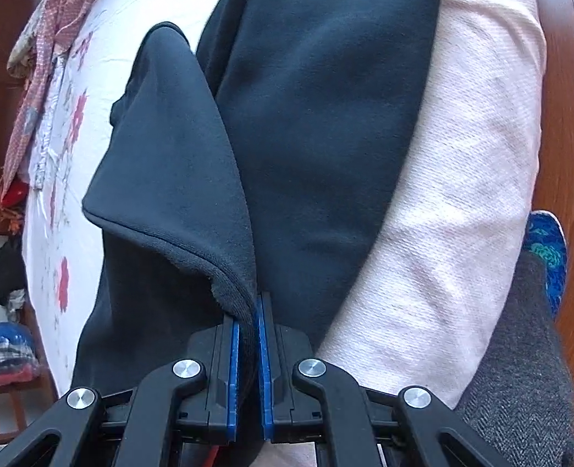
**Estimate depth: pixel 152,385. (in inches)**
Roughly 3 inches.

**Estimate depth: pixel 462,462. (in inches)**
Roughly 2 inches.

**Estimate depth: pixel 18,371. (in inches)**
Roughly 39 inches.

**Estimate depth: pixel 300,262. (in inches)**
Roughly 6 inches.

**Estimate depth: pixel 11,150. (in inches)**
Roughly 39 inches.

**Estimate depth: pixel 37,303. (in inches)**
Roughly 29 inches.

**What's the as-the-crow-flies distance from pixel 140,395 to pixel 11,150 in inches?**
Roughly 57 inches.

